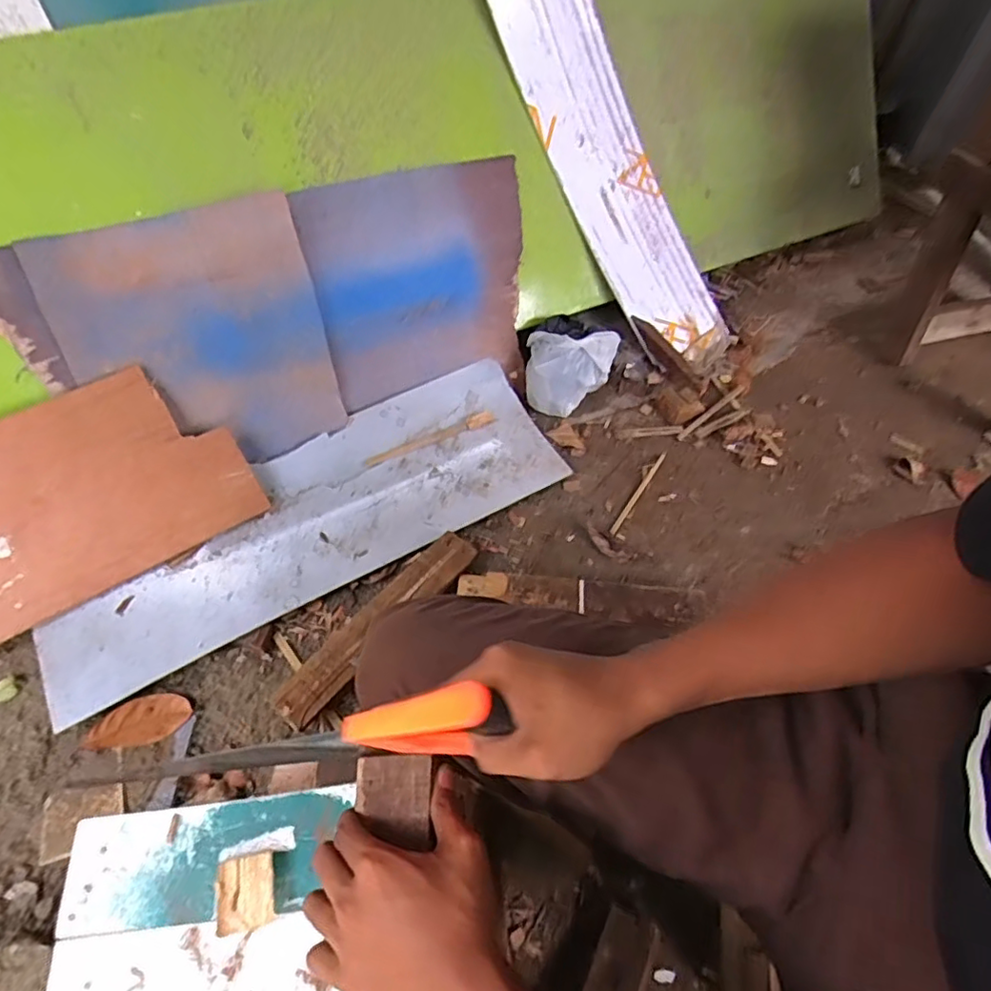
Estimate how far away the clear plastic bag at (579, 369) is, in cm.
112.5
